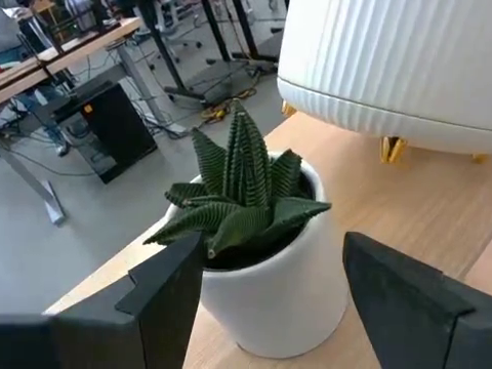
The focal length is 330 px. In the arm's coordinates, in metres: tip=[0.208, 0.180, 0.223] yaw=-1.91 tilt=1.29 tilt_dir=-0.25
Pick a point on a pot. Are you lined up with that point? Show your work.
Pot: at (276, 301)
Where the gripper would land, going straight down: (317, 362)
Offset right in the image ≈ -0.008 m
Offset up in the image ≈ 0.006 m
Image right, in the arm's axes = (cos(yaw), sin(yaw)) = (cos(-1.91), sin(-1.91)) = (-0.333, -0.943)
Image up, in the arm's axes = (-sin(yaw), cos(yaw)) = (0.943, -0.333)
Move = offset right × image right + offset up × image up = -0.008 × (-0.333, -0.943) + 0.006 × (0.943, -0.333) = (0.008, 0.006) m
Goal = tip + move = (0.208, 0.180) + (0.008, 0.006) = (0.216, 0.186) m
Length of the move = √(0.008² + 0.006²) = 0.010 m
Lined up (within 0.02 m)? 0.010 < 0.02, so yes
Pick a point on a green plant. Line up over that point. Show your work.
Green plant: at (244, 206)
Where the gripper would land, going straight down: (317, 362)
Offset right in the image ≈ -0.010 m
Offset up in the image ≈ 0.023 m
Image right, in the arm's axes = (cos(yaw), sin(yaw)) = (cos(-1.91), sin(-1.91)) = (-0.333, -0.943)
Image up, in the arm's axes = (-sin(yaw), cos(yaw)) = (0.943, -0.333)
Move = offset right × image right + offset up × image up = -0.010 × (-0.333, -0.943) + 0.023 × (0.943, -0.333) = (0.025, 0.002) m
Goal = tip + move = (0.208, 0.180) + (0.025, 0.002) = (0.233, 0.182) m
Length of the move = √(0.025² + 0.002²) = 0.025 m
Already lined up (within 0.02 m)? 0.025 ≥ 0.02, so no
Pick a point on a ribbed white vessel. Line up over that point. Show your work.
Ribbed white vessel: at (423, 71)
Where the gripper would land, going straight down: (317, 362)
Offset right in the image ≈ 0.076 m
Offset up in the image ≈ 0.069 m
Image right, in the arm's axes = (cos(yaw), sin(yaw)) = (cos(-1.91), sin(-1.91)) = (-0.333, -0.943)
Image up, in the arm's axes = (-sin(yaw), cos(yaw)) = (0.943, -0.333)
Move = offset right × image right + offset up × image up = 0.076 × (-0.333, -0.943) + 0.069 × (0.943, -0.333) = (0.040, -0.095) m
Goal = tip + move = (0.208, 0.180) + (0.040, -0.095) = (0.248, 0.085) m
Length of the move = √(0.040² + (-0.095)²) = 0.103 m
Already lined up (within 0.02 m)? 0.103 ≥ 0.02, so no
